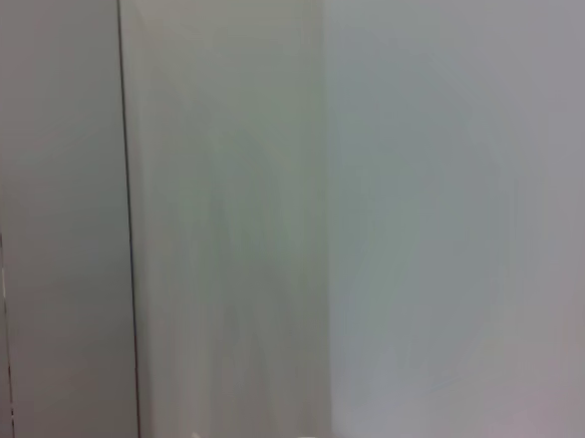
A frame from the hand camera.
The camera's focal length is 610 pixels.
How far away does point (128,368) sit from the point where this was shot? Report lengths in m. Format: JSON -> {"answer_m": 1.44}
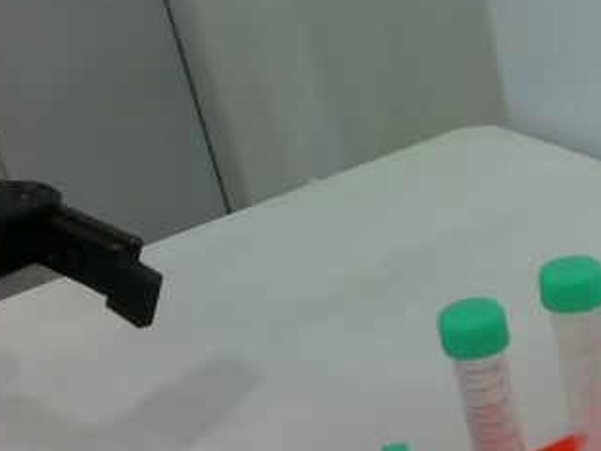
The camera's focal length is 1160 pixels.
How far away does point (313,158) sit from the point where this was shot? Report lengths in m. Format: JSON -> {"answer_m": 1.38}
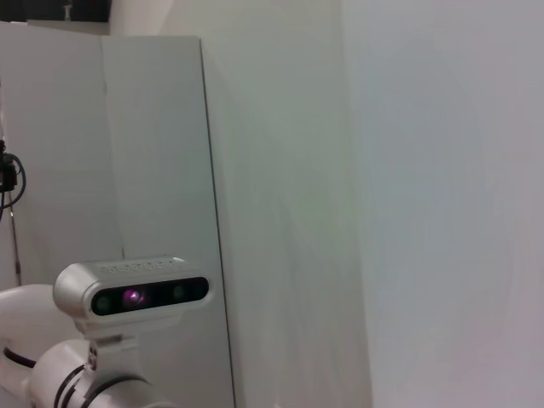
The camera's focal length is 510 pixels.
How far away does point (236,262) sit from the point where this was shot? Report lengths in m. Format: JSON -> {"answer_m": 1.45}
